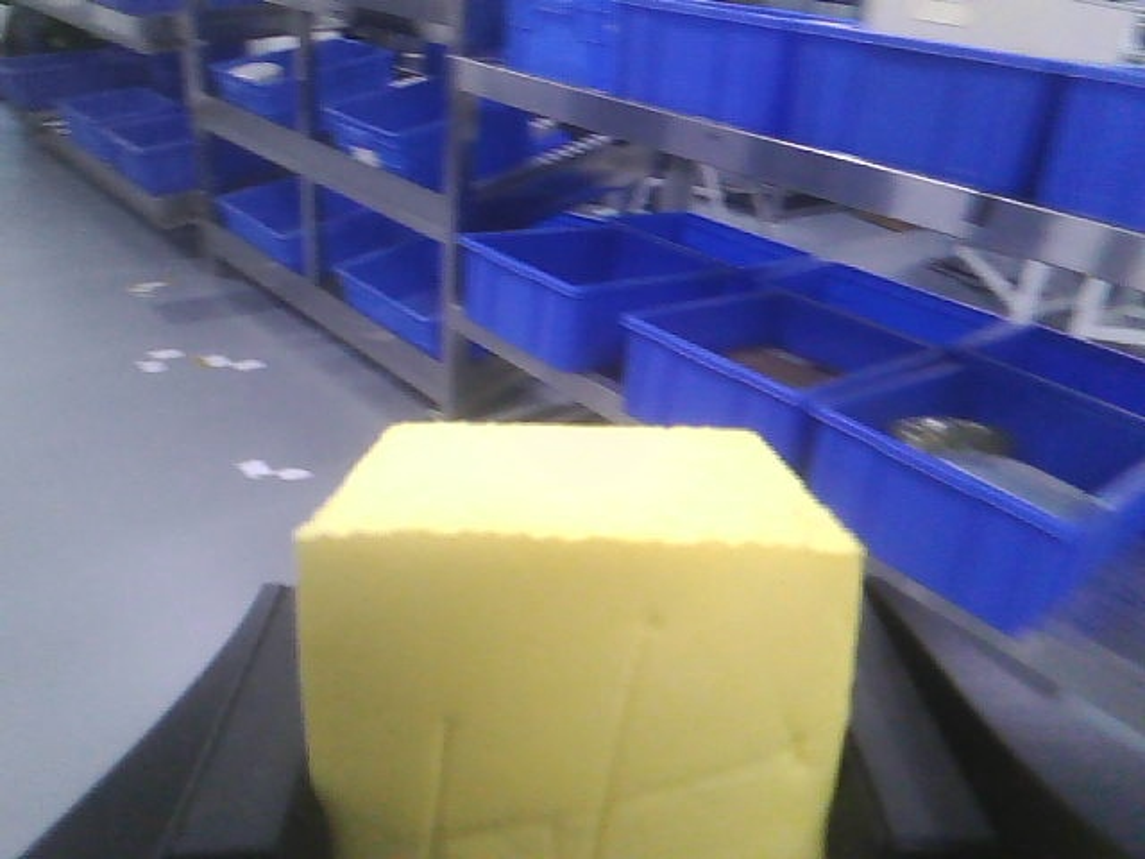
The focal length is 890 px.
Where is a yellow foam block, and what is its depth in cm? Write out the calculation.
Location: (573, 664)
Edges: (299, 640), (856, 640)
Span in the image = 856 - 299 = 557 px
Physical span ~ 5.3 cm
Depth = focal length * physical span / span in the image = 890 * 5.3 / 557 = 8.5 cm
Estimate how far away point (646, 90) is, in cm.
143.9
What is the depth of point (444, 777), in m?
0.085
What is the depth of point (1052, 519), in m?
1.010
